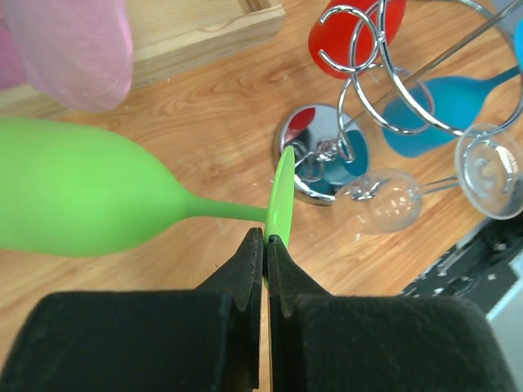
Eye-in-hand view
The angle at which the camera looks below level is 70 deg.
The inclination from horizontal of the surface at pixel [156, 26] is 1 deg.
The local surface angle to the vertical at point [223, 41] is 2 deg.
